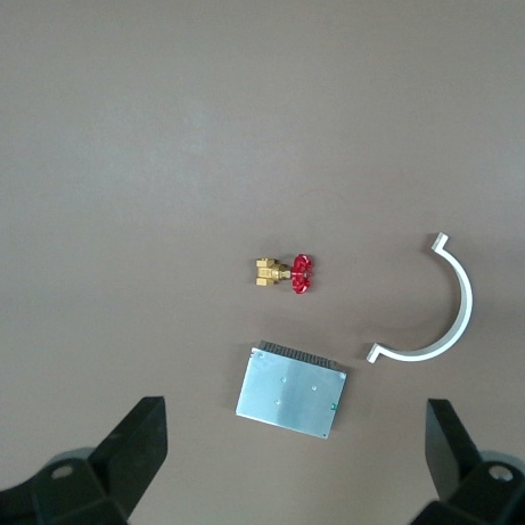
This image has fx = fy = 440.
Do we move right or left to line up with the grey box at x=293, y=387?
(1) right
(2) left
2

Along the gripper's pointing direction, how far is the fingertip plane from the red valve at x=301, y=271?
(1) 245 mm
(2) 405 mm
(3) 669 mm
2

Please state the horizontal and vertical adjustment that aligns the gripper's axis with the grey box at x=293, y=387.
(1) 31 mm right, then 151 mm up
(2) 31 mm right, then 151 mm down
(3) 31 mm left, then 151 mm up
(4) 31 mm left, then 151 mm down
4

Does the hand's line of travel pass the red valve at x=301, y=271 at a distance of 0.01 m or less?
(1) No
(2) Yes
1

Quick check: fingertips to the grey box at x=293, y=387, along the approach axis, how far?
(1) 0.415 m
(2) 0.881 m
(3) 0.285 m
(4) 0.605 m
1

